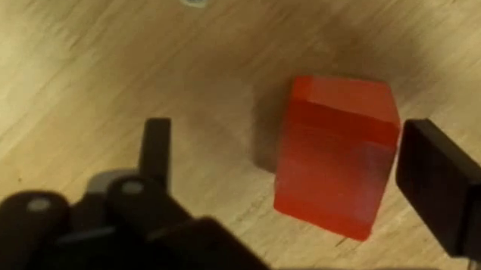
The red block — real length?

1.9 inches

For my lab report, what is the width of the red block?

1.3 inches

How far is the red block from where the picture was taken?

6.3 inches

